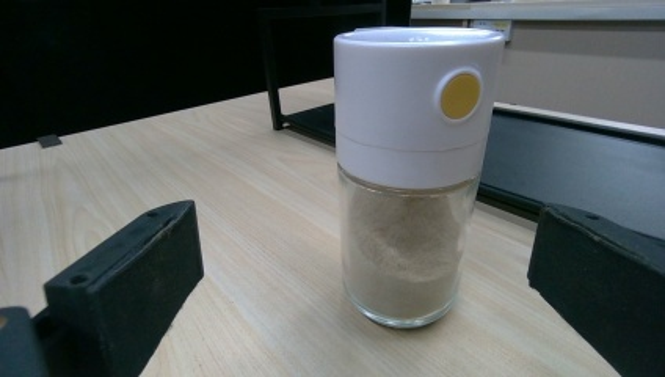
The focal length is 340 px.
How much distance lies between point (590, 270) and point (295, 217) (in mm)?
214

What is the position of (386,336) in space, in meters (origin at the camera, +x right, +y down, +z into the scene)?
(0.028, 0.075, 0.172)

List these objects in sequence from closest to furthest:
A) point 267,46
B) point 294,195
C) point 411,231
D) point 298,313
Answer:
point 411,231, point 298,313, point 294,195, point 267,46

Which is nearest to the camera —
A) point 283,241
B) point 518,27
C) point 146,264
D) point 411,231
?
point 146,264

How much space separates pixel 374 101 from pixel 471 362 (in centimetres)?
12.8

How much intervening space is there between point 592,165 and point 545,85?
4.397 ft

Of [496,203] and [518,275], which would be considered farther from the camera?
[496,203]

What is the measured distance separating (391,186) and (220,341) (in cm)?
12.0

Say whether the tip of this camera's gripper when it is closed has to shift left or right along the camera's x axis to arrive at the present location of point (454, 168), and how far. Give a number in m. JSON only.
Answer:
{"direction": "right", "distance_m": 0.036}

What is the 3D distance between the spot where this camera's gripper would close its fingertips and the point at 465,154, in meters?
0.046

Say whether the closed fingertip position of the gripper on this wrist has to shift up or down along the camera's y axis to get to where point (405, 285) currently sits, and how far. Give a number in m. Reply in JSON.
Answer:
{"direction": "down", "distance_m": 0.038}

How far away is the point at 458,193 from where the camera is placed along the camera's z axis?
0.134 meters

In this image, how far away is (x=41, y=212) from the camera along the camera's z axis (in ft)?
0.953

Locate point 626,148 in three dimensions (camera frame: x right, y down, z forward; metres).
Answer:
(0.298, -0.040, 0.343)

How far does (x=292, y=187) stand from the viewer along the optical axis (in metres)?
0.315

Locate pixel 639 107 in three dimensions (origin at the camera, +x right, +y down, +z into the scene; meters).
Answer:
(1.122, -0.295, 1.237)

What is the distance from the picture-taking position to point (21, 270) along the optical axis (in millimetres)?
226

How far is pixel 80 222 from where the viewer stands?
27.6cm

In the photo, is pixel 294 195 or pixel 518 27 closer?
pixel 294 195

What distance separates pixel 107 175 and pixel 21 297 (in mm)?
177

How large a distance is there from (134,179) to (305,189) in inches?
7.02

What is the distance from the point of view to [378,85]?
4.47 inches

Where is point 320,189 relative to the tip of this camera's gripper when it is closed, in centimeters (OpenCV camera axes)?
(-1.9, -0.6, 19.9)

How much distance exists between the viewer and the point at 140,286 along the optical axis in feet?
0.215

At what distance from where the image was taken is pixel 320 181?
324 mm

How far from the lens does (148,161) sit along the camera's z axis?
382 millimetres

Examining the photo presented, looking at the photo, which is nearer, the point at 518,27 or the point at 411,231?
the point at 411,231
